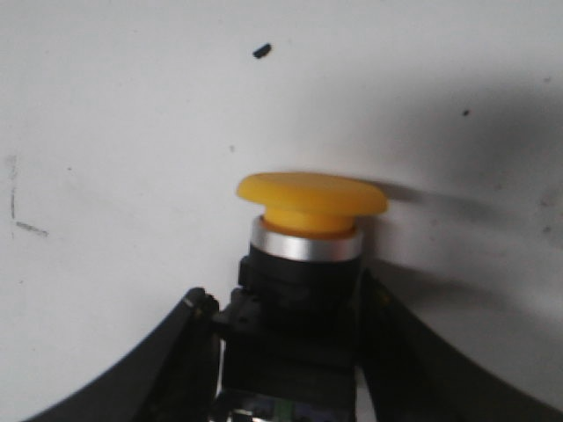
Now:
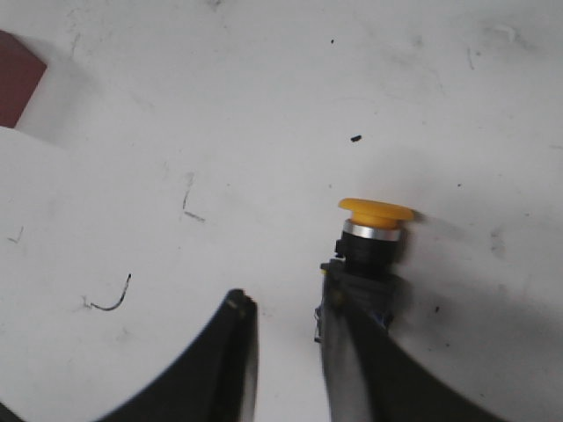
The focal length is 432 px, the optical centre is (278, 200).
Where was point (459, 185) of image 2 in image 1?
[466, 112]
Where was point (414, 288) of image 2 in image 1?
hidden
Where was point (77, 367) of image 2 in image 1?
out of view
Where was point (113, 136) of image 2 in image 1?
out of view
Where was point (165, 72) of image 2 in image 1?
out of view
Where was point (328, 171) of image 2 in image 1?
[225, 123]
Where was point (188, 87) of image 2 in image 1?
out of view
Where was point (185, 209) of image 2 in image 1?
[16, 218]
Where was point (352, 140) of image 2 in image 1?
[256, 55]
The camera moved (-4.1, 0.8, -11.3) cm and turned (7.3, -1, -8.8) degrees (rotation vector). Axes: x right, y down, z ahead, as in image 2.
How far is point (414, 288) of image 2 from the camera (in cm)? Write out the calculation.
Same point in image 1: hidden, so can't triangulate
Depth: about 23.3 cm
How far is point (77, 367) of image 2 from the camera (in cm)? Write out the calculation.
Same point in image 1: out of view, so can't triangulate
Depth: about 31.5 cm
